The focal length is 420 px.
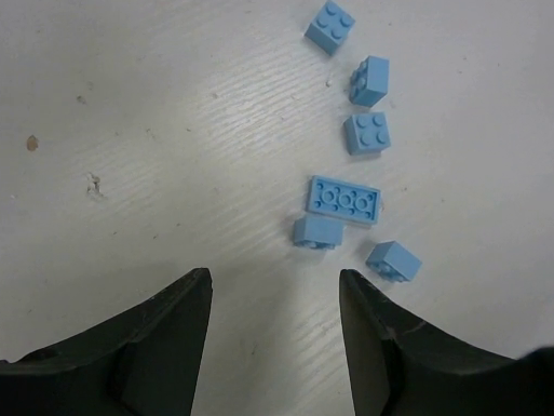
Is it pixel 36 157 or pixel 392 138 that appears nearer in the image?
pixel 36 157

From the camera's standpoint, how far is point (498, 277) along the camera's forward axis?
0.200 meters

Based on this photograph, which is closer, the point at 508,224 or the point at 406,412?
the point at 406,412

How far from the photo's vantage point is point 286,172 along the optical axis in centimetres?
18.3

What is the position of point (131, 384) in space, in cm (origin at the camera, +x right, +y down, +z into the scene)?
(-2.7, 3.2, 7.6)

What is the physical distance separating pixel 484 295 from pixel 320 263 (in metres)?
0.085

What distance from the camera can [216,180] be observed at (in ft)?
0.575

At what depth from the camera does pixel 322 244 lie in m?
0.172

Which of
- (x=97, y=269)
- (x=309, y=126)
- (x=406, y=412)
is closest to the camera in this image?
(x=406, y=412)

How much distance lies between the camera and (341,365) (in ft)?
0.571

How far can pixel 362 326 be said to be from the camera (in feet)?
0.349

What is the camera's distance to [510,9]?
229 mm

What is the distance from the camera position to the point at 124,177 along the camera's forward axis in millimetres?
167

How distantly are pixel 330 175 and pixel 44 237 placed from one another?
0.380 feet

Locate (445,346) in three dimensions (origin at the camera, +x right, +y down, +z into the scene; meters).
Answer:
(0.032, 0.026, 0.077)

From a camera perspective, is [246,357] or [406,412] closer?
[406,412]

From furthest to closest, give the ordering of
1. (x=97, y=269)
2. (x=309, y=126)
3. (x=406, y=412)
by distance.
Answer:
1. (x=309, y=126)
2. (x=97, y=269)
3. (x=406, y=412)

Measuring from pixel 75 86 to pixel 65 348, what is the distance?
122 mm

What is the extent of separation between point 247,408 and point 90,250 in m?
0.086

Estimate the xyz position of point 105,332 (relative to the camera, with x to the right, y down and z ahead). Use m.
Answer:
(-0.036, 0.026, 0.088)

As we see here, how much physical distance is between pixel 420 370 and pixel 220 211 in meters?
0.124

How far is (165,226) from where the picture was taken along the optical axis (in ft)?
0.550

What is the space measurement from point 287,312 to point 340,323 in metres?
0.024
